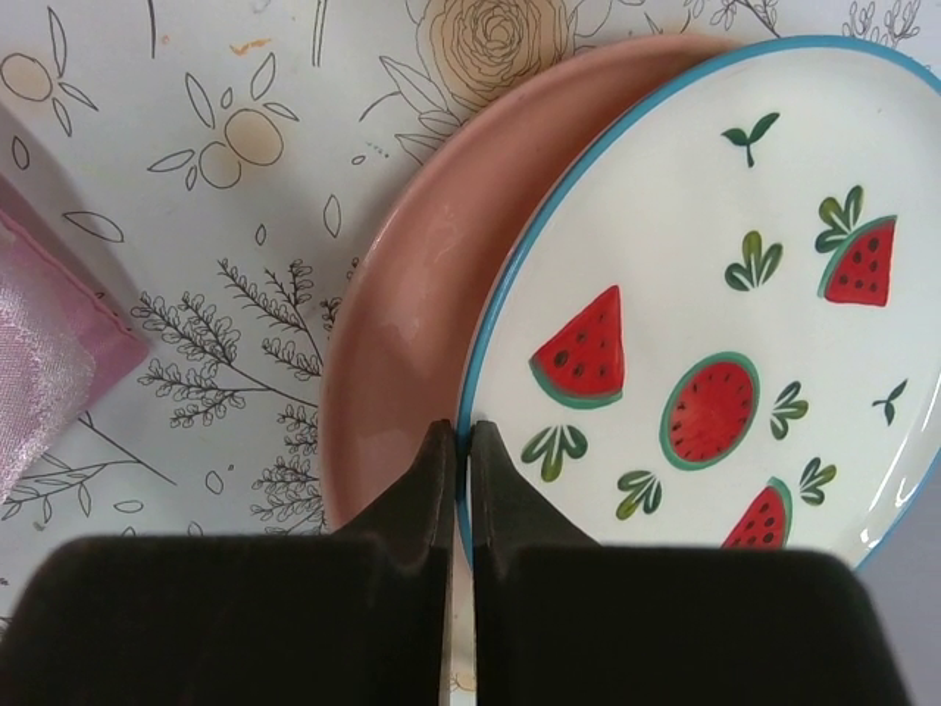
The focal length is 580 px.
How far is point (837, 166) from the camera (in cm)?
17.4
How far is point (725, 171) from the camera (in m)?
0.160
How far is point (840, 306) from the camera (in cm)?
19.4
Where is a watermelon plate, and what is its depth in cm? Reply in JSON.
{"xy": [706, 324], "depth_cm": 17.6}
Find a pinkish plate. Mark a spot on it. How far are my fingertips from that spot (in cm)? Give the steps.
Where the fingertips would meet: pixel (465, 434), depth: about 14.9 cm
Pinkish plate: pixel (405, 339), depth: about 15.1 cm
Ahead = object depth - fingertip depth = 15.1 - 14.9 = 0.2 cm
Right of the fingertips: about -1.6 cm
Down from the fingertips: about -2.4 cm
Total distance = sqrt(ahead^2 + right^2 + down^2) = sqrt(0.2^2 + (-1.6)^2 + (-2.4)^2) = 2.9 cm
